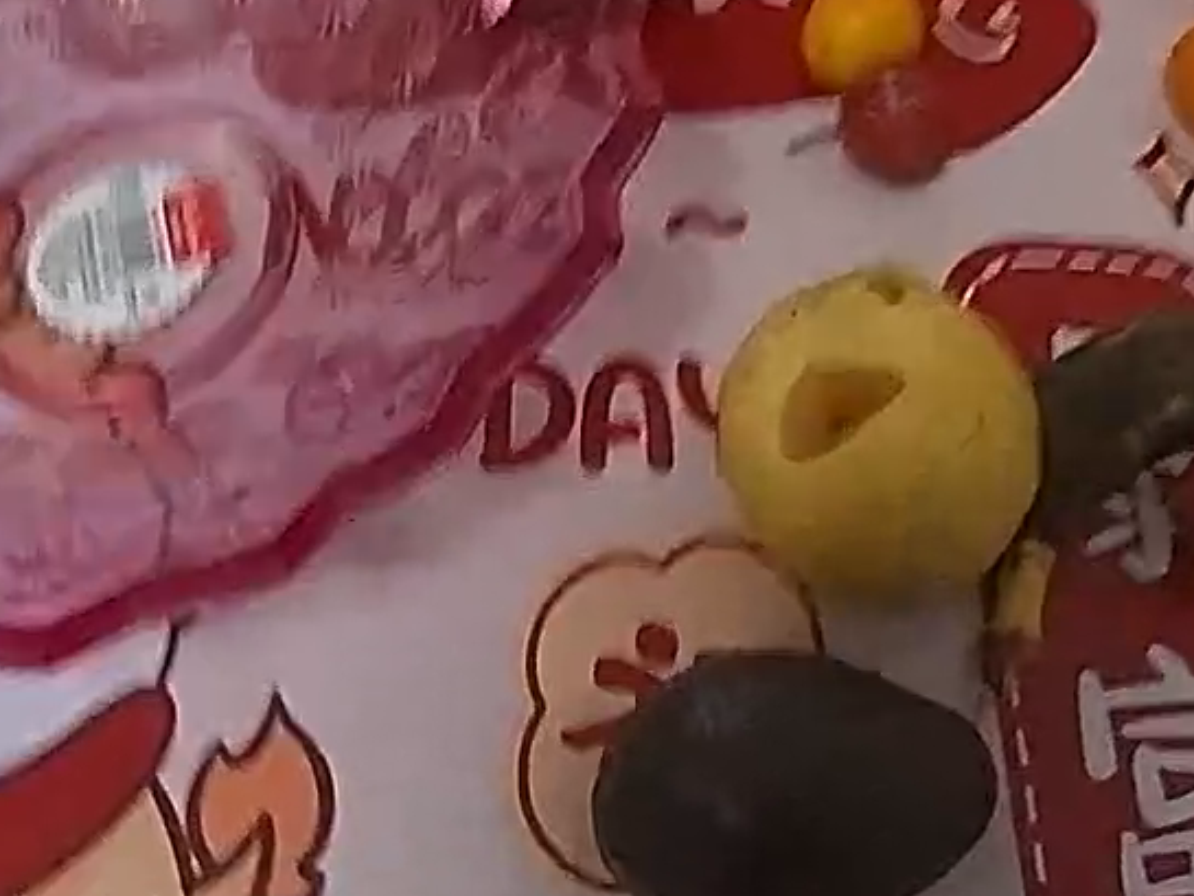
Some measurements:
With the gripper fingers opening to 100 mm, is the yellow pear too wide to fit between them? Nope.
i want the dark avocado @ <789, 798> where the yellow pear @ <881, 437> is. how far left/right, up/down and forward/back in camera terms? Answer in mm. Count right and up and forward as positive. [+18, +68, +19]
